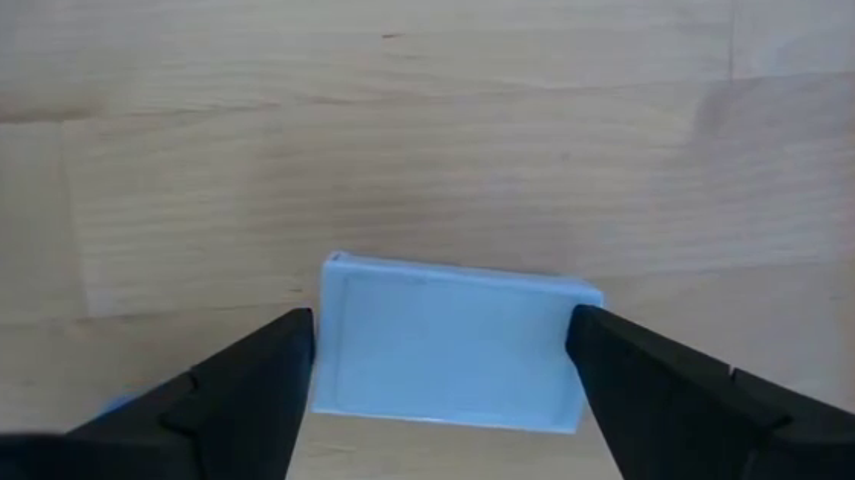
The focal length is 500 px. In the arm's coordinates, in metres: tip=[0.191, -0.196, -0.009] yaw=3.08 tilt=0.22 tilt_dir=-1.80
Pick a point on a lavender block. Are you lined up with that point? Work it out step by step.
Lavender block: pixel (360, 340)
Spot straight below the gripper: (450, 329)
Error right in the image ≈ -0.020 m
Error up in the image ≈ -0.001 m
Image right, in the arm's axes = (cos(yaw), sin(yaw)) = (cos(3.08), sin(3.08)) = (-0.998, 0.062)
Image up, in the arm's axes = (-sin(yaw), cos(yaw)) = (-0.062, -0.998)
Move = error right * image right + error up * image up = -0.020 * (-0.998, 0.062) + (-0.001) * (-0.062, -0.998) = (0.020, 0.000) m
Target = tip + move = (0.191, -0.196) + (0.020, 0.000) = (0.211, -0.196) m
Distance to move = sqrt(0.020^2 + 0.000^2) = 0.02000 m
Lined up (within 0.02 m)? 0.02000 >= 0.02, so no
